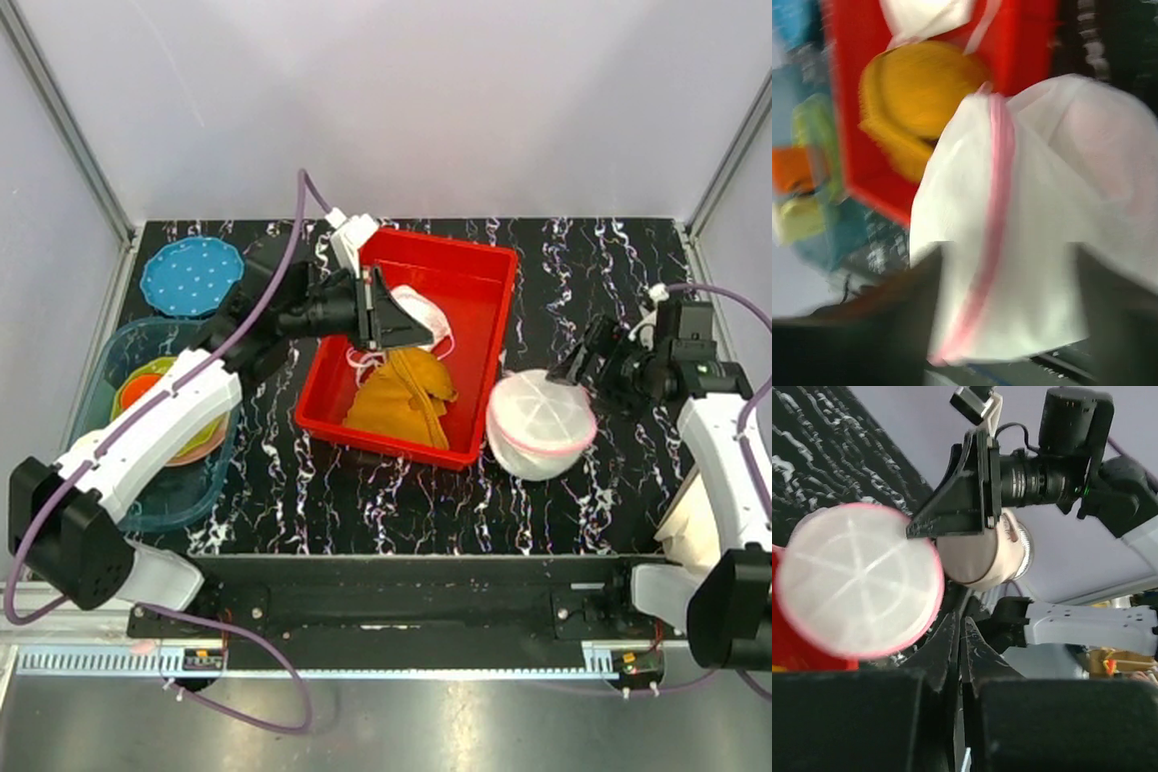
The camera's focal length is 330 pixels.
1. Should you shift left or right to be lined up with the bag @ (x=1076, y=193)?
right
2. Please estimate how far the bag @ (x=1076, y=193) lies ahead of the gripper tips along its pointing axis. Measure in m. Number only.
0.022
